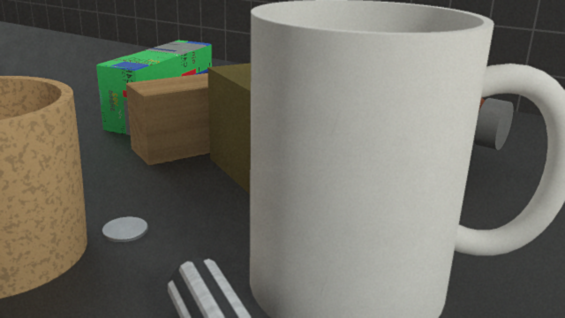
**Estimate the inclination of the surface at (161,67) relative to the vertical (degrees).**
0°.

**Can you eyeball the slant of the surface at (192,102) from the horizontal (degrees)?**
90°.

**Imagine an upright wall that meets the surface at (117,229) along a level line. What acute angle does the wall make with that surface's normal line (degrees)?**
0°.

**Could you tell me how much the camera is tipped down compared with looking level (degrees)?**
23°.

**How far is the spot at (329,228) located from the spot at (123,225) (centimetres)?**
13 centimetres.

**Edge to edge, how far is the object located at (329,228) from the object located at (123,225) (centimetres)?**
6 centimetres.

